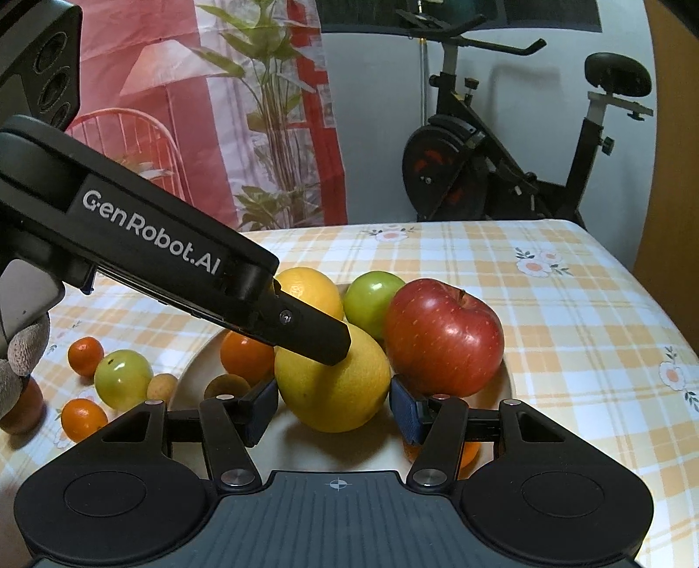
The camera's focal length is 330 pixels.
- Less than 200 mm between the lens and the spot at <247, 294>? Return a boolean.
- true
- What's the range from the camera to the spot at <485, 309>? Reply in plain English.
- Somewhere near 156 mm.
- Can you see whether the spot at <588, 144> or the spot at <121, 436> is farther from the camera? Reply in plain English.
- The spot at <588, 144> is the more distant one.
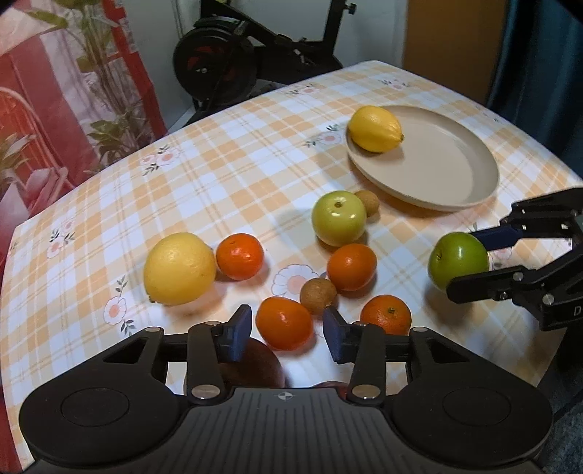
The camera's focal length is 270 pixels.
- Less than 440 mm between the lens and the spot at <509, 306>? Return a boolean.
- true
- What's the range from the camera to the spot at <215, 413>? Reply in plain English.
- Somewhere near 50 mm.
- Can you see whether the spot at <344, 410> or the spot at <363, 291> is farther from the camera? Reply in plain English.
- The spot at <363, 291> is the more distant one.
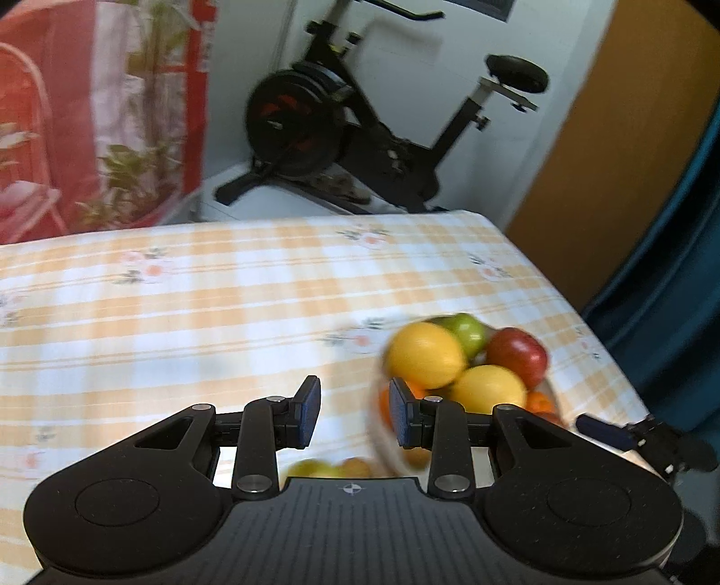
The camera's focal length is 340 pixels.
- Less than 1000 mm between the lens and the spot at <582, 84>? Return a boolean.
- true
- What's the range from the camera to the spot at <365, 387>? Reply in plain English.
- Somewhere near 284 mm.
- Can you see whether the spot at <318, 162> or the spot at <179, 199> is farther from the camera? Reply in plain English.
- The spot at <318, 162> is the more distant one.
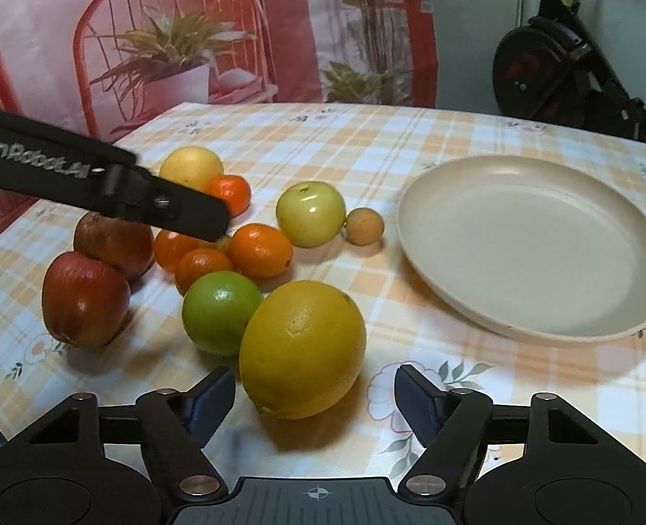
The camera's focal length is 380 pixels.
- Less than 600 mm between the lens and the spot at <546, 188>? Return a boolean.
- true
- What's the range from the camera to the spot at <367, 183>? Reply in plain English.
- Somewhere near 337 mm.
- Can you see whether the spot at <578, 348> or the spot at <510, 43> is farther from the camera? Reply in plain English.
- The spot at <510, 43> is the more distant one.
